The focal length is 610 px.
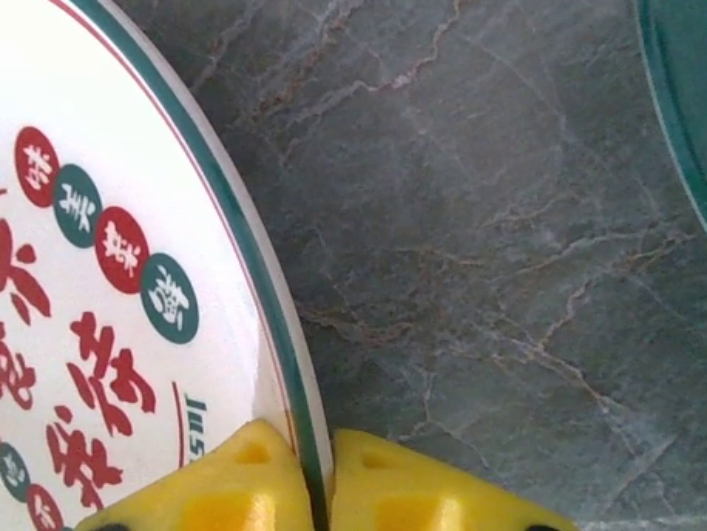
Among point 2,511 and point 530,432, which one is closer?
point 530,432

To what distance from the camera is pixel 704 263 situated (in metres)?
0.09

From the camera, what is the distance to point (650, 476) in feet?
0.33

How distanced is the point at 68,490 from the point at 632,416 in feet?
0.44

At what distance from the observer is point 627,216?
93mm

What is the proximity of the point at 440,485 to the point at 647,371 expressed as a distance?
0.144ft

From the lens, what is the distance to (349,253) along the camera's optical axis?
0.373 ft

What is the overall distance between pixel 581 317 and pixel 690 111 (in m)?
0.04

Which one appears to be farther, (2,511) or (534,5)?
(2,511)

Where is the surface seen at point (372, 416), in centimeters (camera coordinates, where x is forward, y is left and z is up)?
(12.0, -0.4, -2.9)

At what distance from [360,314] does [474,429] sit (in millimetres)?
29

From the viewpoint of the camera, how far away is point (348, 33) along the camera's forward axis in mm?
104

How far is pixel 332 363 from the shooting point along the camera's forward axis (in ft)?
0.40

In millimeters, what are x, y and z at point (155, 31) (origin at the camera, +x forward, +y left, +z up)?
(119, 41, 48)

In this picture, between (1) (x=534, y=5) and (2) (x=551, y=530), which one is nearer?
(2) (x=551, y=530)

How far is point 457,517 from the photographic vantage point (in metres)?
0.07

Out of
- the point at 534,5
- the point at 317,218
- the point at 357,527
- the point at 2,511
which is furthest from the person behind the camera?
the point at 2,511

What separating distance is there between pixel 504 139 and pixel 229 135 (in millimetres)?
53

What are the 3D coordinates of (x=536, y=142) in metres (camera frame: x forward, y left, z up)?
(0.096, -0.029, 0.020)

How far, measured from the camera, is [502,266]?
0.10 meters

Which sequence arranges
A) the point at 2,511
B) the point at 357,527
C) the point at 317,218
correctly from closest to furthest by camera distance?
the point at 357,527 < the point at 317,218 < the point at 2,511

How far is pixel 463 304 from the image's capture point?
107mm

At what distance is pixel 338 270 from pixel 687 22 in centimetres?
6.8
